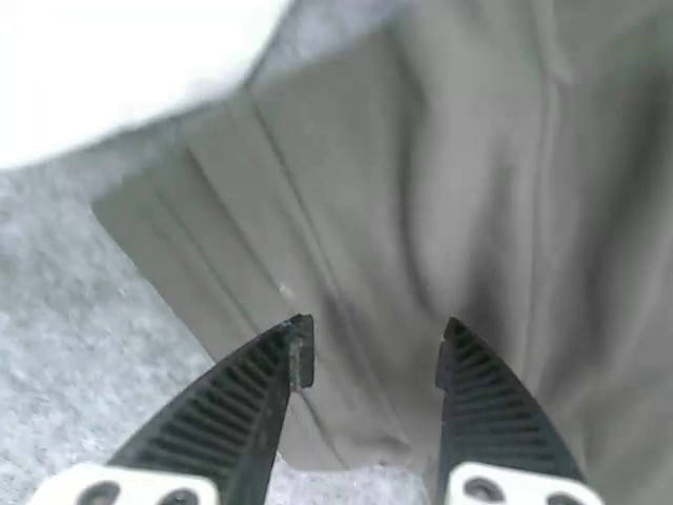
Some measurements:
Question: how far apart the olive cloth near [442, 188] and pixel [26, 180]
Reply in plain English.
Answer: Estimated: 115 mm.

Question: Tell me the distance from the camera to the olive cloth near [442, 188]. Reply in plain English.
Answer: I'd estimate 132 mm.

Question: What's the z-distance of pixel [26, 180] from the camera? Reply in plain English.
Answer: 131 mm from the camera.

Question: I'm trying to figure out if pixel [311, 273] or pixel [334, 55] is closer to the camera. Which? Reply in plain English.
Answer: Pretty sure it's pixel [334, 55].

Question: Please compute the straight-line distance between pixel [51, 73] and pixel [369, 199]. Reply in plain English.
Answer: Roughly 87 mm.

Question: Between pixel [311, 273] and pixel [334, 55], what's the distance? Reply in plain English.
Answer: Around 61 mm.

